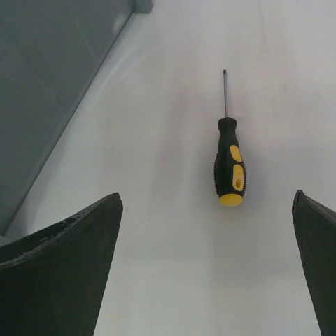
* **L/R of the screwdriver near <230, 165> w.r.t. gripper:** Right.
* **axial distance tip to the screwdriver near <230, 165>:** 73 mm.
